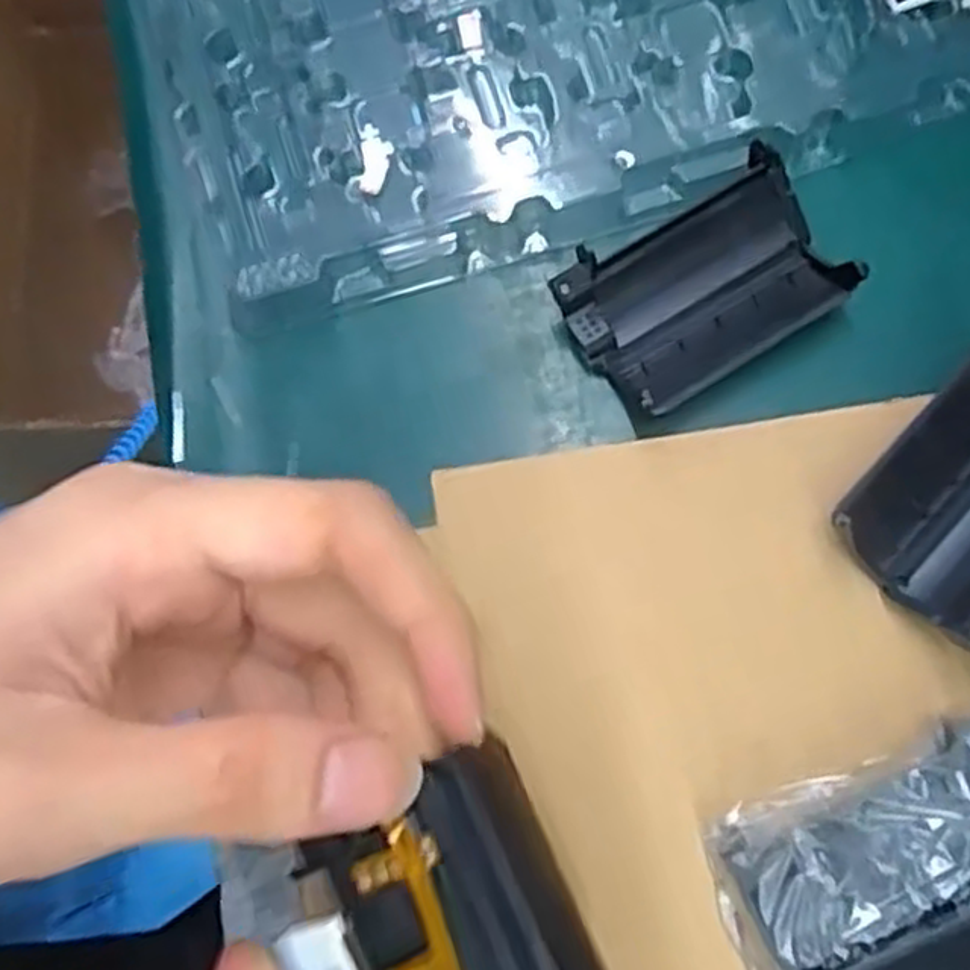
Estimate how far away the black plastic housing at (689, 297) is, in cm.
27.6
